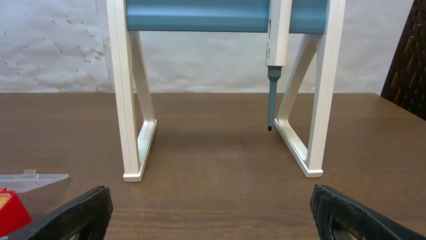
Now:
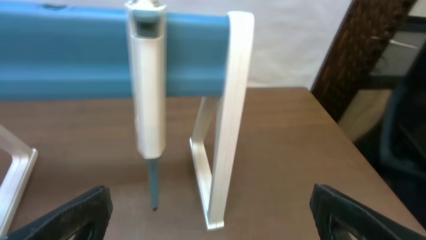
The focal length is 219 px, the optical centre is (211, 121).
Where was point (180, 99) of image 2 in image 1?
[258, 99]
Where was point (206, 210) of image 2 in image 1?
[303, 159]
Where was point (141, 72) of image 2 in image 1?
[279, 2]
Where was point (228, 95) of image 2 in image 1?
[330, 30]
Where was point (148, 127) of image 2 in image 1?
[279, 42]
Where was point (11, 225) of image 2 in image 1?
[148, 160]
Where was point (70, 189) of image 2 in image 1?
[184, 145]
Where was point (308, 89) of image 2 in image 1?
[378, 94]
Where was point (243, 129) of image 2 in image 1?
hidden
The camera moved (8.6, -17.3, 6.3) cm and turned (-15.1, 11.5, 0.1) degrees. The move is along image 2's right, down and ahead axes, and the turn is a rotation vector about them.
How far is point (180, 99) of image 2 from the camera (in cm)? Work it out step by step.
In image 1: (258, 99)
Lens distortion: small
Without the rotation = (258, 99) rotated by (15.1, -11.5, -0.1) degrees = (215, 39)
Disparity in y = 39 - 99 = -60 px
Pixels from centre = 39 - 121 = -82 px
Depth = (focal length · move down - pixels from centre · move ahead) / disparity = (219 · (-17.3) - (-82) · 6.3) / (-60) = (-3788.7 - (-516.6)) / (-60) = -3272.1 / (-60) = 54.5 cm
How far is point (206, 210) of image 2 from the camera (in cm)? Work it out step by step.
In image 1: (303, 159)
Lens distortion: small
Without the rotation = (303, 159) rotated by (15.1, -11.5, -0.1) degrees = (254, 100)
Disparity in y = 100 - 210 = -110 px
Pixels from centre = 100 - 121 = -21 px
Depth = (focal length · move down - pixels from centre · move ahead) / disparity = (219 · (-17.3) - (-21) · 6.3) / (-110) = (-3788.7 - (-132.3)) / (-110) = -3656.4 / (-110) = 33.2 cm
